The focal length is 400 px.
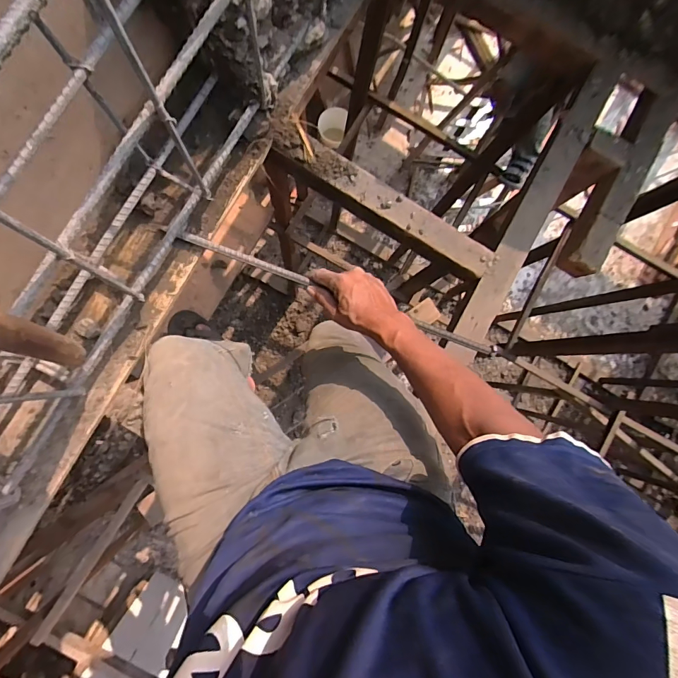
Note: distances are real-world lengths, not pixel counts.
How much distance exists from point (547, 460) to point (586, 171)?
0.629 meters

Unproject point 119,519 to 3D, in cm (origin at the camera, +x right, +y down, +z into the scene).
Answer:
(-92.8, 76.4, 168.6)

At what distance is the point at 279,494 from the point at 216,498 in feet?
0.269

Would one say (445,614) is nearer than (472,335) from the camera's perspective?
Yes

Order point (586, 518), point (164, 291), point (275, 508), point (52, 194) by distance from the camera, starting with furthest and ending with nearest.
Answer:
point (164, 291)
point (52, 194)
point (275, 508)
point (586, 518)

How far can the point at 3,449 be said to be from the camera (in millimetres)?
553

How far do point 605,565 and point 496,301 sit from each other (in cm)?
48.8

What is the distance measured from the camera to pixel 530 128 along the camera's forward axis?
1493 millimetres

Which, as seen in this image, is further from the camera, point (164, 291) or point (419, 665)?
point (164, 291)

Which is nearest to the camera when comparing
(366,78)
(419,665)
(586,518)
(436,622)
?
(419,665)

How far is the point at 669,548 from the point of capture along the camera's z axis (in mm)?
215

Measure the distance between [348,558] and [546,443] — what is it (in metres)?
0.209

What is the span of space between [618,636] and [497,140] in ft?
6.211

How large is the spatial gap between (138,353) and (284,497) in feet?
0.998

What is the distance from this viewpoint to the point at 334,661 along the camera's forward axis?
205 mm

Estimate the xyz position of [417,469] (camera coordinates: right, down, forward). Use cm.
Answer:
(9.3, 15.6, 47.5)

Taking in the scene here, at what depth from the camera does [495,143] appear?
5.571 feet

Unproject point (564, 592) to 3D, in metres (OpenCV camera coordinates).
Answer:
(0.109, 0.122, 0.193)

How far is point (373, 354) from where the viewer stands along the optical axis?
670mm

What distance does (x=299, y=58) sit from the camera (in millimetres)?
612

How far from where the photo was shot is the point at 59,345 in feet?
1.283

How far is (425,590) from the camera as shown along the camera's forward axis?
0.236m

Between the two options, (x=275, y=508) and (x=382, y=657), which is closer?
(x=382, y=657)
